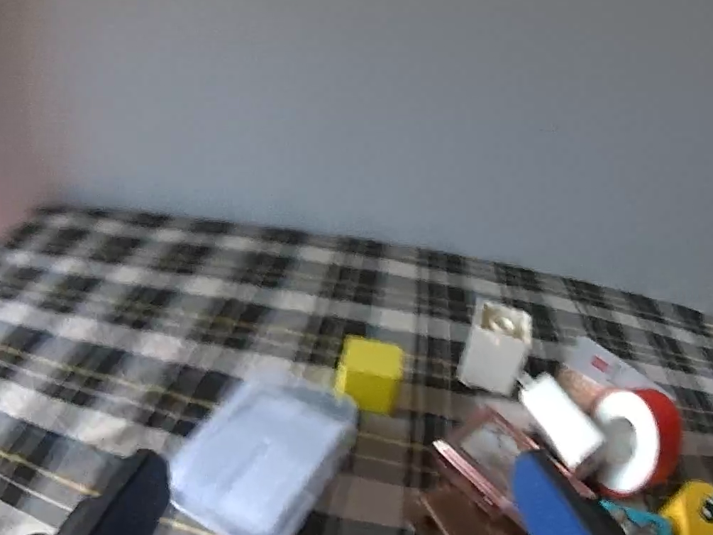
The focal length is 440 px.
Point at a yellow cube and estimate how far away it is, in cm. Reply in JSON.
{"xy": [370, 371], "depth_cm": 20.9}
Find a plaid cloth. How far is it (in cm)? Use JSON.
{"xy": [86, 338], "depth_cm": 24.4}
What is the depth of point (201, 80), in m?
0.322
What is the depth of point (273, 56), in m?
0.304
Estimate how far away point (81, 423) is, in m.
0.193
